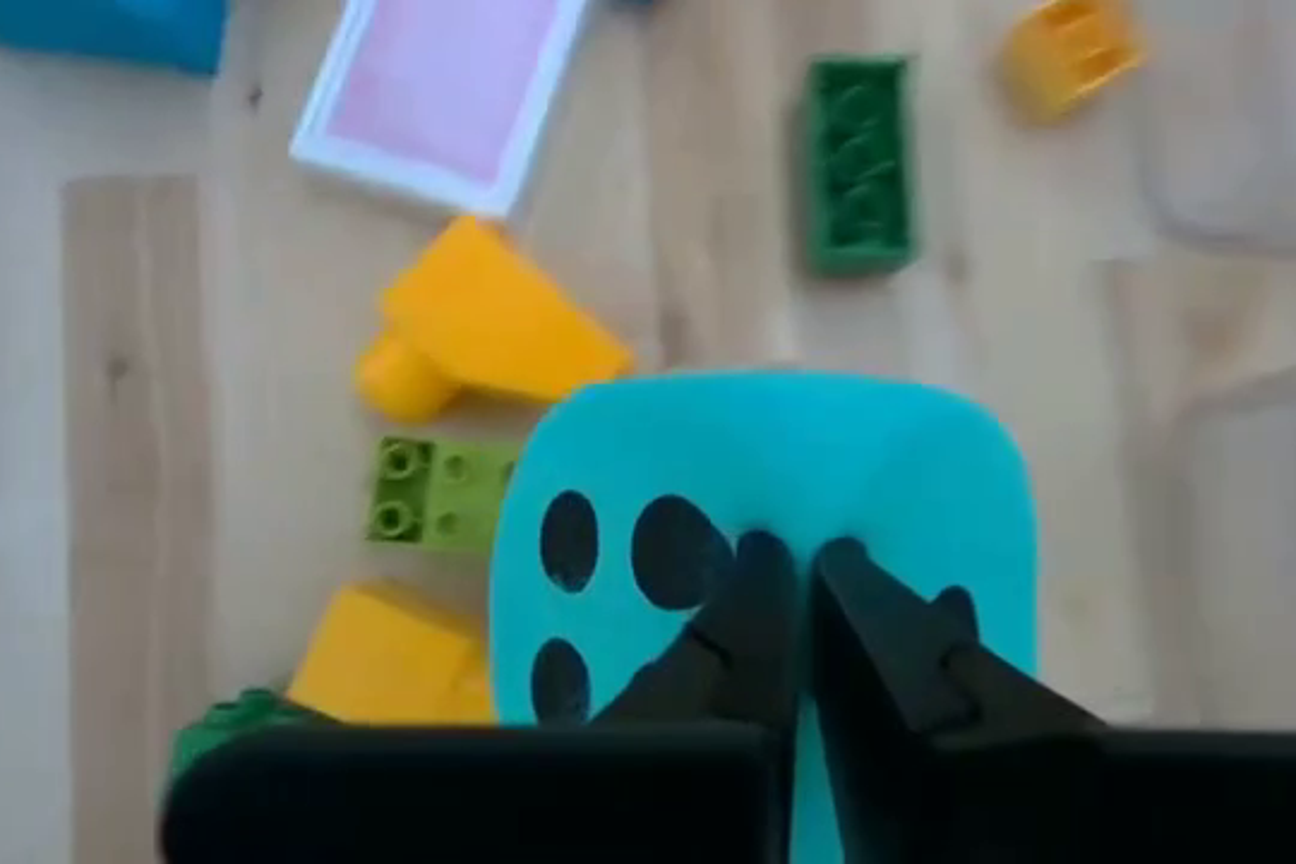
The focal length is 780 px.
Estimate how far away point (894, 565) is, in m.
0.111
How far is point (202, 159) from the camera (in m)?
0.240
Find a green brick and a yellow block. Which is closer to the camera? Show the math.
Green brick: pixel (860, 217), depth ≈ 24.7 cm
Yellow block: pixel (493, 334), depth ≈ 21.4 cm
Compare the depths: 21.4 < 24.7
Closer to the camera: yellow block
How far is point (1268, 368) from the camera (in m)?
0.274
